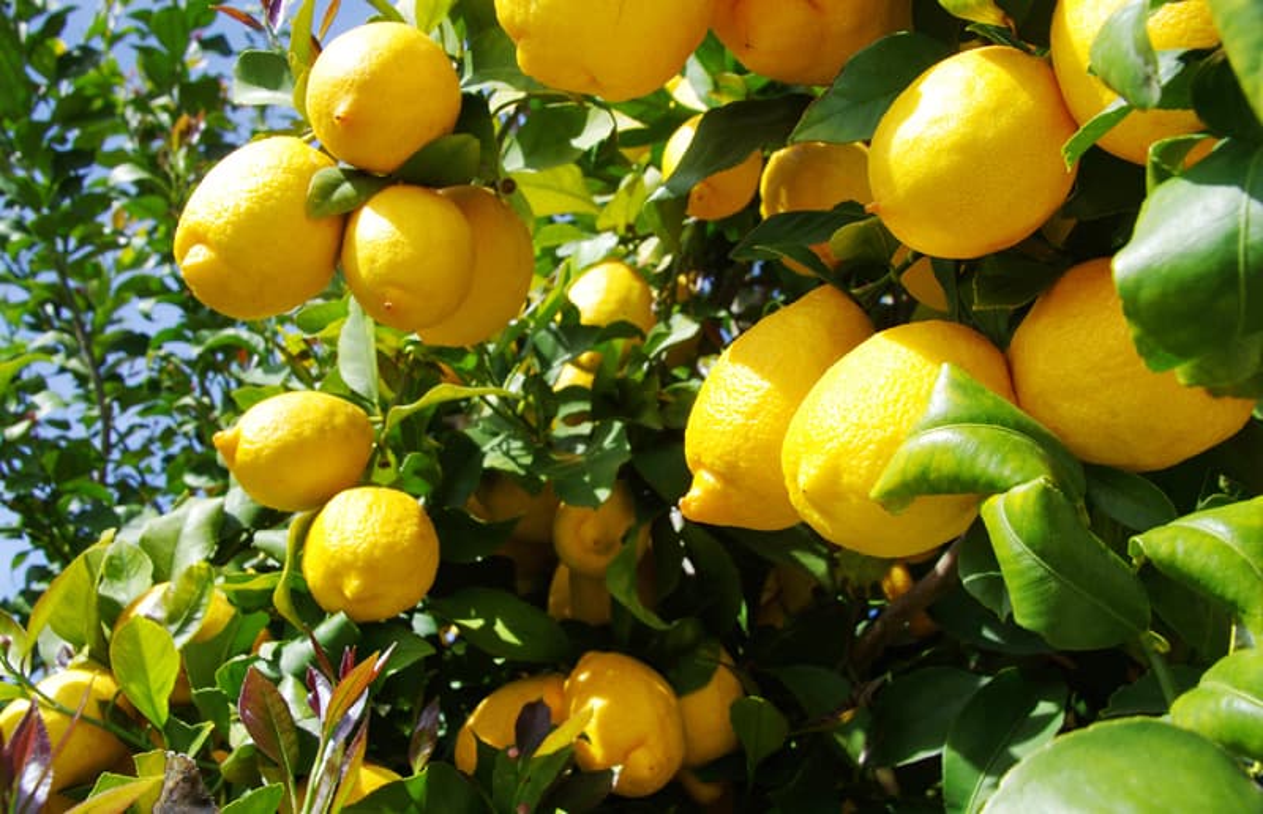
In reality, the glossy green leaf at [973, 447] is 1.7in wide.
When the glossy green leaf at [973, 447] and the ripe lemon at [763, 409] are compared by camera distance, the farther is the ripe lemon.
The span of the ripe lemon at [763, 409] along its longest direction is 3.5in.
